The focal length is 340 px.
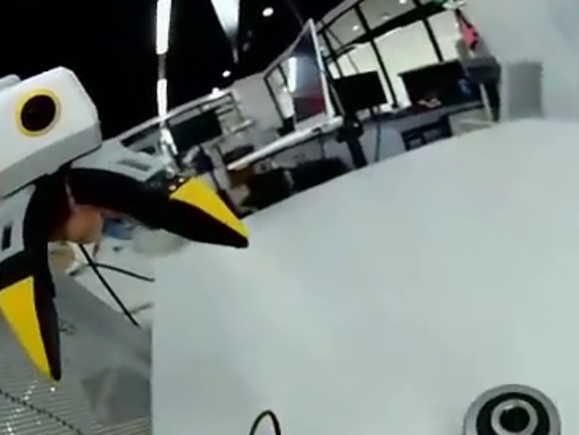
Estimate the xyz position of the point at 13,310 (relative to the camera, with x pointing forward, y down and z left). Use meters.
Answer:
(0.100, 0.030, 0.113)

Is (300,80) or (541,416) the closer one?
(541,416)

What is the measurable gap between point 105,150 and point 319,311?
0.193m

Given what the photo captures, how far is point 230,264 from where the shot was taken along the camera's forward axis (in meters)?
0.419

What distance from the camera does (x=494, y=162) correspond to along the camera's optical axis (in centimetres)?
48.9

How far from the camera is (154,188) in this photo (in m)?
0.168

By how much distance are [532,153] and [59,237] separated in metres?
0.684

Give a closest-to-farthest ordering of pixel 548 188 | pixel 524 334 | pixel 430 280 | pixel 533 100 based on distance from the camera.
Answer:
pixel 524 334 → pixel 430 280 → pixel 548 188 → pixel 533 100

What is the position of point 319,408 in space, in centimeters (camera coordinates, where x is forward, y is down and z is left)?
(15.3, 9.8, -1.6)

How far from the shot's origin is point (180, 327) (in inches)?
11.76

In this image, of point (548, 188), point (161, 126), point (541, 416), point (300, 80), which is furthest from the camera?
point (161, 126)

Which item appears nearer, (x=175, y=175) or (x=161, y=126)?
(x=175, y=175)

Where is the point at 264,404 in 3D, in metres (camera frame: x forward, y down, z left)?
(0.169, 0.105, 0.014)

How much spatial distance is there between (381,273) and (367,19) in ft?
13.653

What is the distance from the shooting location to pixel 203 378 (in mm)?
210

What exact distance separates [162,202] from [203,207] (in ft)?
0.081

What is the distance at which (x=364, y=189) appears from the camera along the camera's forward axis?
552 mm

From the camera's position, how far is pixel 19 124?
14.7 cm

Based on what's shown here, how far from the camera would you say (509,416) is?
9.0 cm

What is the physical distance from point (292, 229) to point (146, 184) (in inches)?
12.18

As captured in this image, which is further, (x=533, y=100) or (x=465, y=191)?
(x=533, y=100)

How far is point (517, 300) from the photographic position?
0.578 ft

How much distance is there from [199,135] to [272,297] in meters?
3.202
